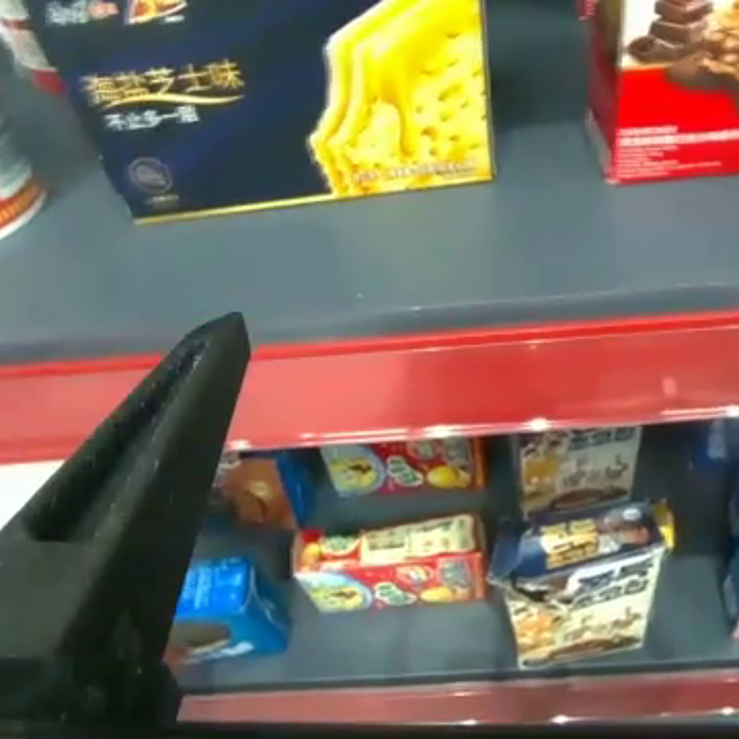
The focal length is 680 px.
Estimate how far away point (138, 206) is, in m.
0.29
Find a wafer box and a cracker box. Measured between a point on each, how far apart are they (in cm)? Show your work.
Wafer box: pixel (727, 79), depth ≈ 25.3 cm
Cracker box: pixel (261, 103), depth ≈ 26.0 cm
Offset in the image plane ≈ 17.9 cm
Depth offset = 26.0 - 25.3 = 0.7 cm
Straight-line distance = √(offset in the image plane² + depth offset²) = √(17.9² + 0.7²) = 17.9 cm
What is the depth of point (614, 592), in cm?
48.9
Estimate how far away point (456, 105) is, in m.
0.27
